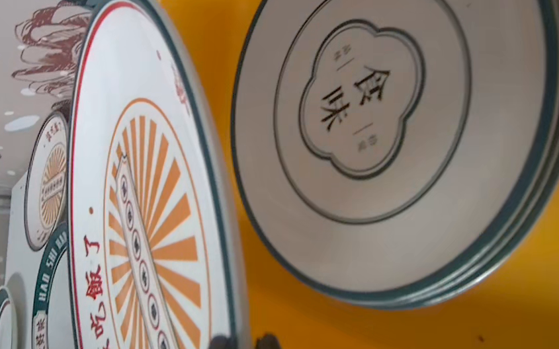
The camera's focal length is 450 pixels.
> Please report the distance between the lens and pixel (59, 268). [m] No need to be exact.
Approximately 0.55 metres.
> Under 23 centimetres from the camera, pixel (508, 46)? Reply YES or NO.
YES.
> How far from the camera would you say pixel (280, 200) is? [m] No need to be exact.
Approximately 0.25 metres.
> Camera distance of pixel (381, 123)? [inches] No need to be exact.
Approximately 8 inches.
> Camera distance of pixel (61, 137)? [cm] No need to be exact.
Approximately 60 centimetres.
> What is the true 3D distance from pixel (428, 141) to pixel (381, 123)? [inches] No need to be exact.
Approximately 1 inch.
